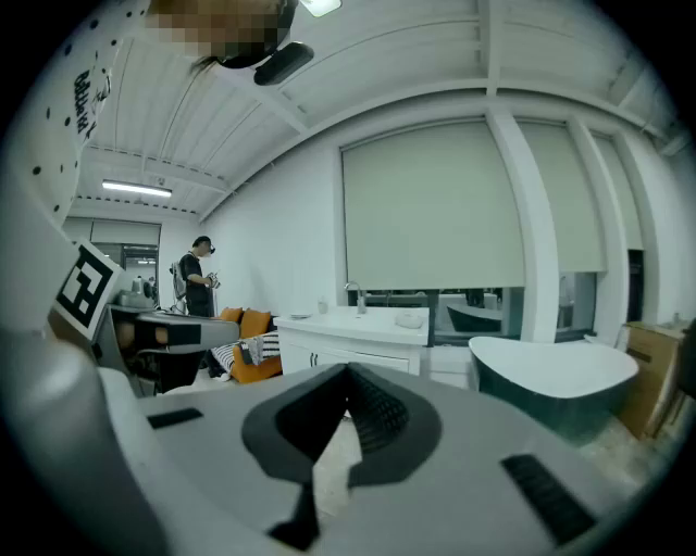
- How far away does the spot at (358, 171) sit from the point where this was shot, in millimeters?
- About 1479mm from the camera.
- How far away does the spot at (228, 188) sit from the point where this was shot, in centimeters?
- Depth: 217.3cm.
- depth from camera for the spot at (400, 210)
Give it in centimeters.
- It's 130.5cm away.
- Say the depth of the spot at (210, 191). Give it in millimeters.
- The spot at (210, 191) sits about 2327mm away.
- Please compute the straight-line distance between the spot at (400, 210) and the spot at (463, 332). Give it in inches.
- approx 54.4in
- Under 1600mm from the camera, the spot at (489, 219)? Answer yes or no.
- Yes.
